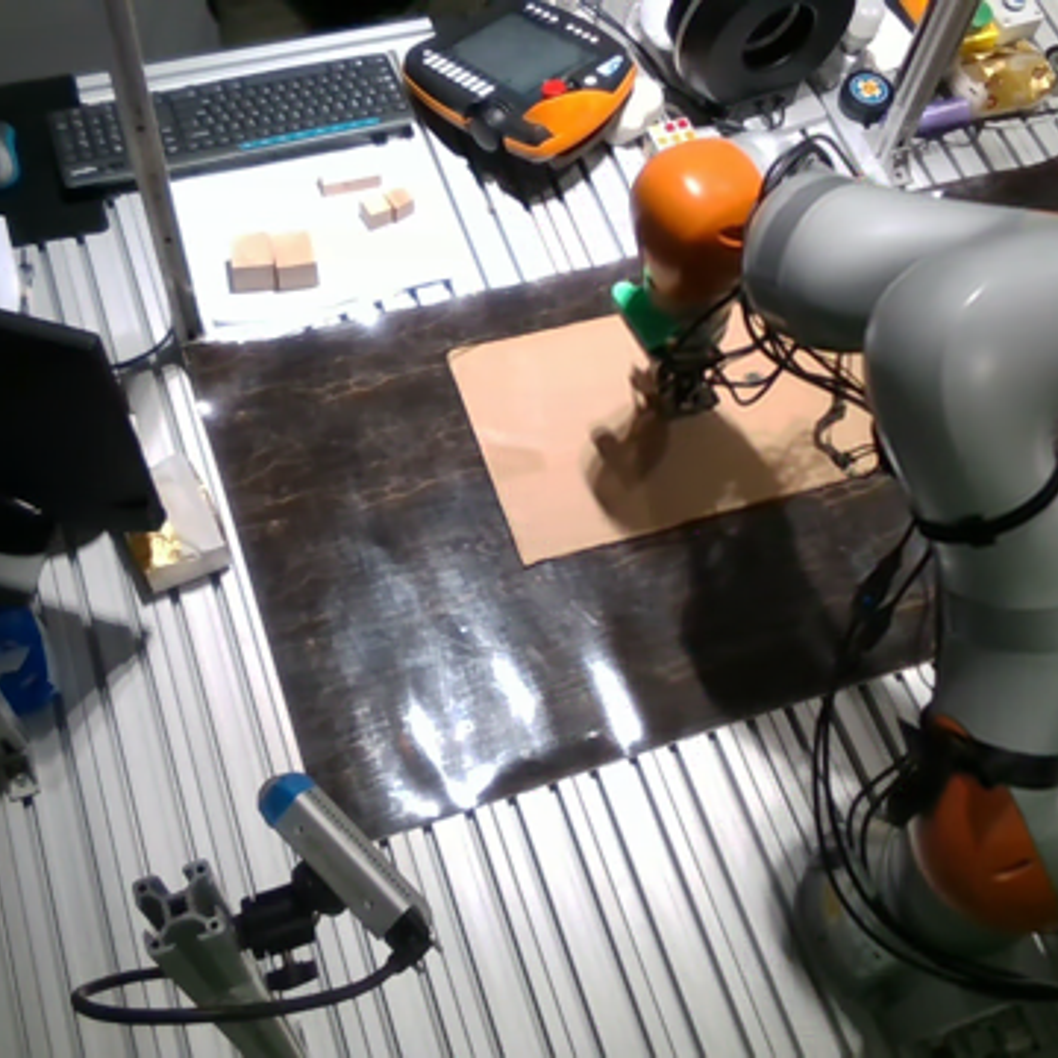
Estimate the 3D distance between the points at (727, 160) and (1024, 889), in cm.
64.2
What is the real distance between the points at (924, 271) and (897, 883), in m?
0.458
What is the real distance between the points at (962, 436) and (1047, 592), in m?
0.133
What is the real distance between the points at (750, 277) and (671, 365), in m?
0.356
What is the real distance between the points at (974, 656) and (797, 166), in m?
0.483
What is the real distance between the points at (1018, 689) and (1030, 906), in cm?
16.1
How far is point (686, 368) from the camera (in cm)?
141.9
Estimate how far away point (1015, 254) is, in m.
0.854
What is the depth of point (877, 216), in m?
0.986
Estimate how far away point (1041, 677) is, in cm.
91.6
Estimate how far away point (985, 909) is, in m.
0.955
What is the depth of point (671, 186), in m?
1.149
